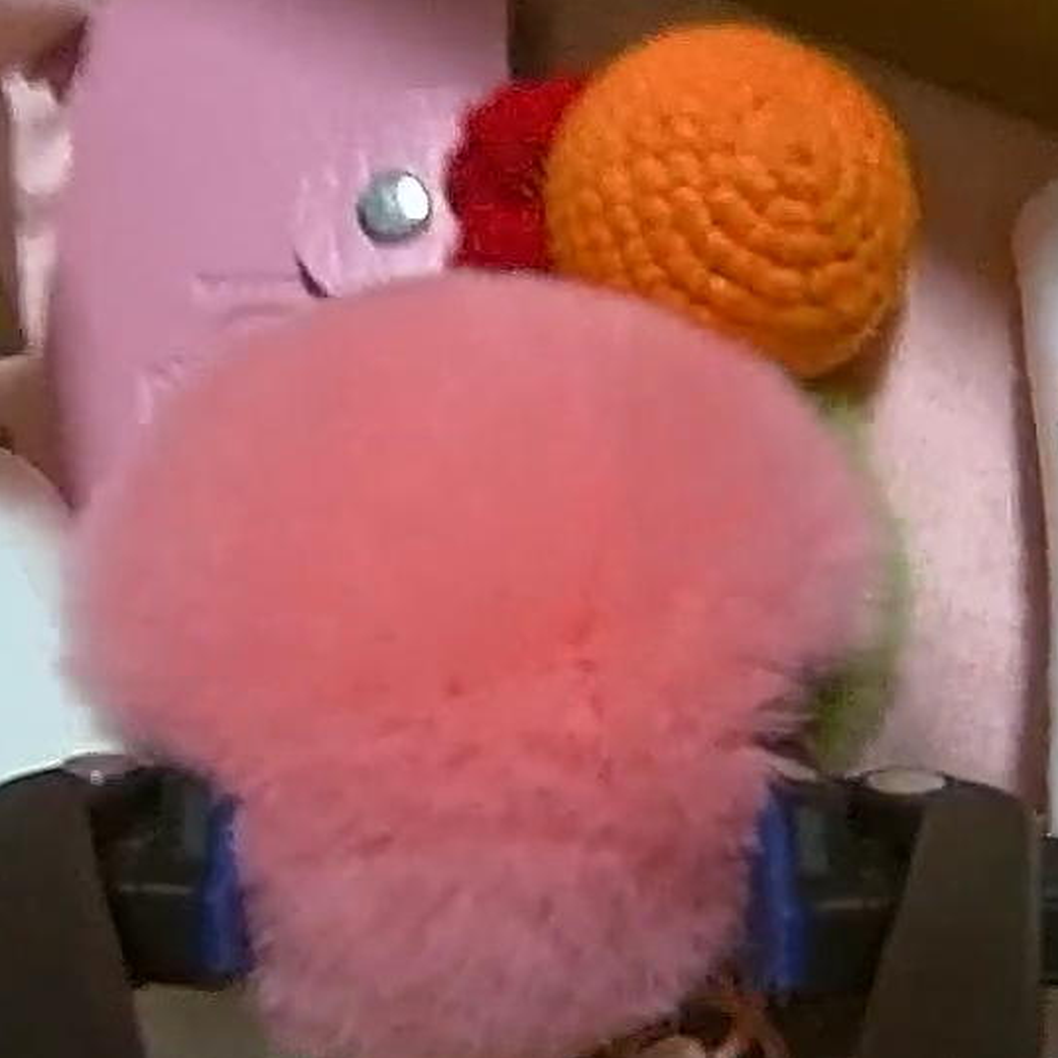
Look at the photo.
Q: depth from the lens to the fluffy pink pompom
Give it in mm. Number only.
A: 102
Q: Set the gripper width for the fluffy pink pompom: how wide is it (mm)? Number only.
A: 53
